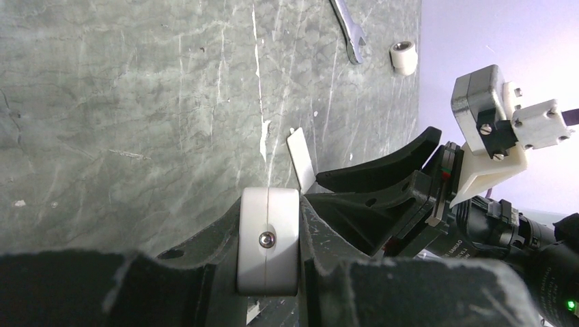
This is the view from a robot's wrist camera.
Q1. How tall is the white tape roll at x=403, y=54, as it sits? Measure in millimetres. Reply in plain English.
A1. It's 35 mm tall.

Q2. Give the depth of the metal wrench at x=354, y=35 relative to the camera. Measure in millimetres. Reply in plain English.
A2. It's about 343 mm away.

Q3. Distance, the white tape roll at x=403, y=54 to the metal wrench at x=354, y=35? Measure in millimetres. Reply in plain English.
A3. Roughly 172 mm in a straight line.

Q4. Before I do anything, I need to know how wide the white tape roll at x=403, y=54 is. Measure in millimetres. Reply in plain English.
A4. My estimate is 40 mm.

